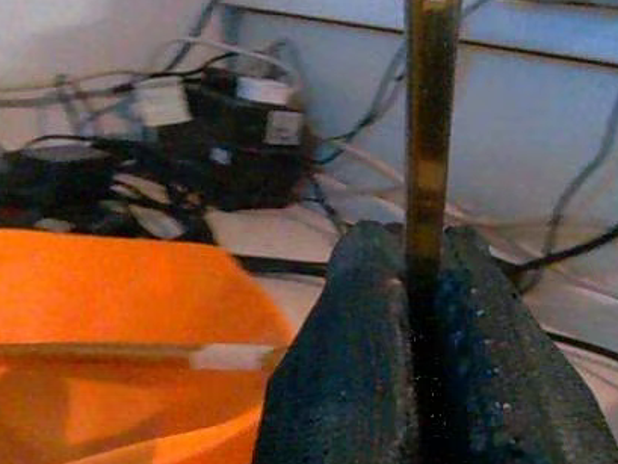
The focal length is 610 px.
Ranking the surface at (120,80) and the thin metal handle located at (428,41) by depth, the farther comes out as the surface at (120,80).
Ranking the surface at (17,358) and the surface at (298,3) by depth, the farther comes out as the surface at (298,3).
Ranking the surface at (470,433) and the surface at (186,198) by depth, the farther comes out as the surface at (186,198).
Ranking the surface at (603,283) and the surface at (428,80) by depth, the farther comes out as the surface at (603,283).
